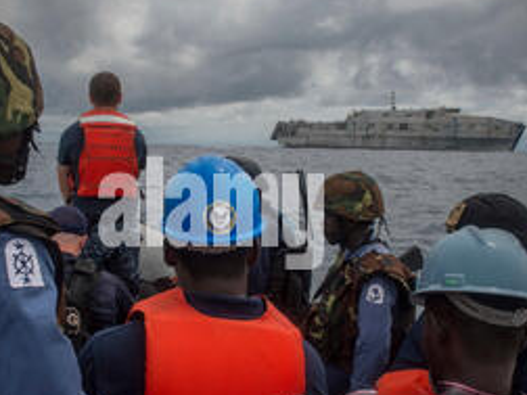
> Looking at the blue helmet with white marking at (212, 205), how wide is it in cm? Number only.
22
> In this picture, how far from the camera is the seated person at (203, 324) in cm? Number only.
126
